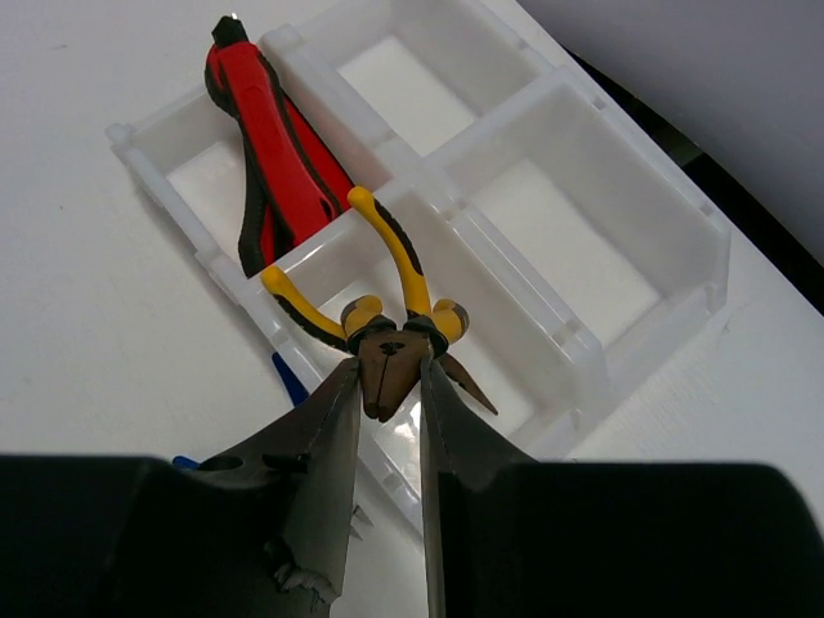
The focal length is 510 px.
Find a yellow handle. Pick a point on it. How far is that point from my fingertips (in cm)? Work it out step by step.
Where the fingertips would meet: pixel (390, 372), depth ≈ 14.9 cm
Yellow handle: pixel (325, 328), depth ≈ 24.4 cm
Ahead = object depth - fingertip depth = 24.4 - 14.9 = 9.5 cm
Right of the fingertips ≈ -3.6 cm
Down from the fingertips ≈ -1.1 cm
Distance = √(ahead² + right² + down²) = √(9.5² + (-3.6)² + (-1.1)²) = 10.2 cm
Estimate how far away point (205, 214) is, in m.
0.359
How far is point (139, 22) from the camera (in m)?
0.412
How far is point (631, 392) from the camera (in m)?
0.299
